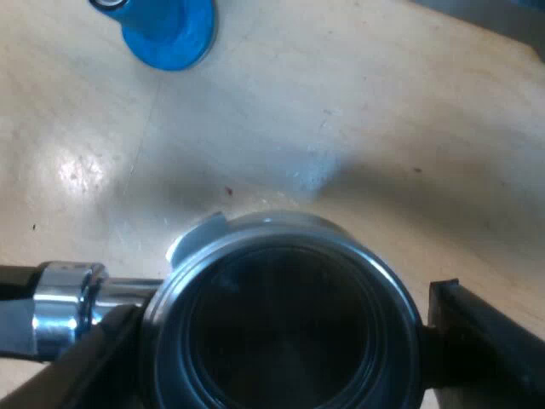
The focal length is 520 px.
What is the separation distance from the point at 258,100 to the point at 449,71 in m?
0.096

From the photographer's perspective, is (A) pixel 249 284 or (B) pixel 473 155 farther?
(B) pixel 473 155

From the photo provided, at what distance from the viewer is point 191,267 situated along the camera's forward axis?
10.3cm

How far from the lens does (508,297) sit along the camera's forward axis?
26.3 centimetres

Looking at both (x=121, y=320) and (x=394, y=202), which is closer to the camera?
(x=121, y=320)

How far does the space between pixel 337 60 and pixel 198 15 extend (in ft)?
0.237

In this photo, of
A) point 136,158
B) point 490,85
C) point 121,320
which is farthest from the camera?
point 136,158

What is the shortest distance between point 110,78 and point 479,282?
22.4 centimetres

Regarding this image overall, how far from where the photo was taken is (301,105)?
271mm

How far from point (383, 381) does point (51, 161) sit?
25.2 centimetres

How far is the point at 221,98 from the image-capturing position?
27.8cm

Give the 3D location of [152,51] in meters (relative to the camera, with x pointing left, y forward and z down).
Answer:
(0.065, 0.267, -0.083)

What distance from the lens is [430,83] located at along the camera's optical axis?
10.14 inches

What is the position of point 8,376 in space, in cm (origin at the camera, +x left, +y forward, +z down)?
(16.7, 32.2, 9.9)

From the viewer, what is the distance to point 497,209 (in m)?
0.259

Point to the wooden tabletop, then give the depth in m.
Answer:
(341,111), 0.267 m

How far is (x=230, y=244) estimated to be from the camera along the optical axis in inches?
4.12

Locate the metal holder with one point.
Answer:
(281, 256)

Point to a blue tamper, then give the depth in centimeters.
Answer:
(166, 31), 24.8 centimeters

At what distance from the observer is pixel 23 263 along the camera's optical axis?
312 mm
